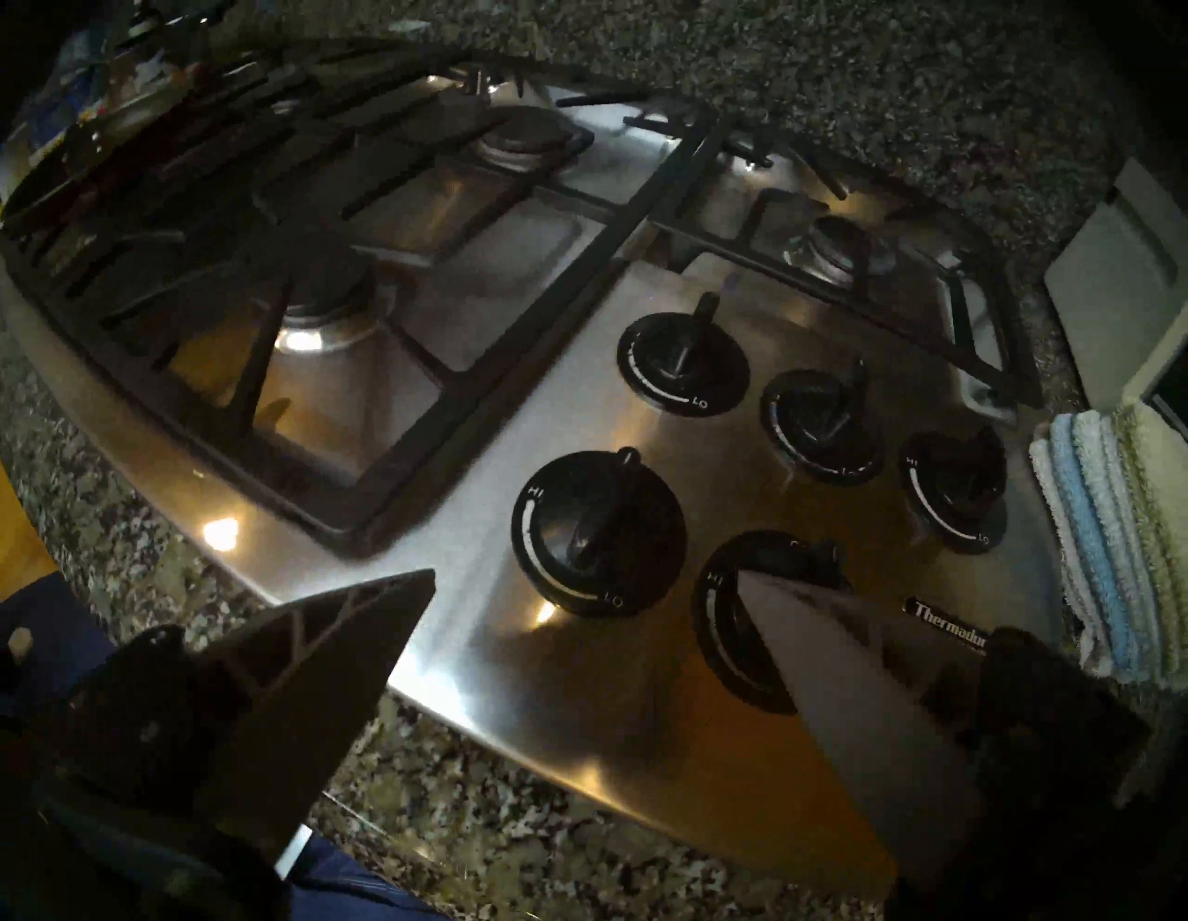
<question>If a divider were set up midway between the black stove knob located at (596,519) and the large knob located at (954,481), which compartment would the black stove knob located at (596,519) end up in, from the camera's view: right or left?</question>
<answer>Left</answer>
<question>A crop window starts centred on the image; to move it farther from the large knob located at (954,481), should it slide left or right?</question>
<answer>Left</answer>
